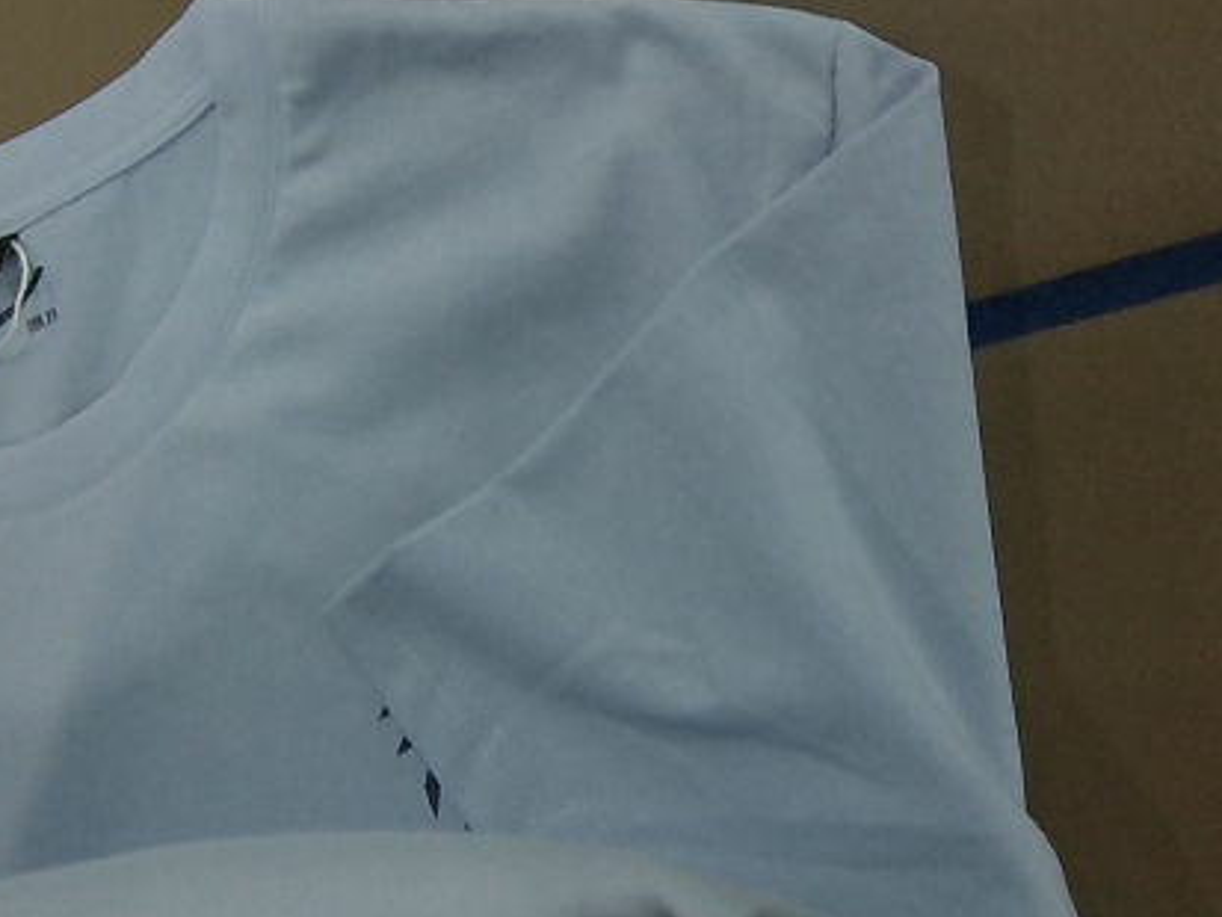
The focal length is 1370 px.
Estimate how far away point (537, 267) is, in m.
0.321
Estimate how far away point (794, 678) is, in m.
0.299
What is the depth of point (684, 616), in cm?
30.7
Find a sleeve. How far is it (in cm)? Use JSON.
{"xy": [705, 637], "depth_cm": 30.5}
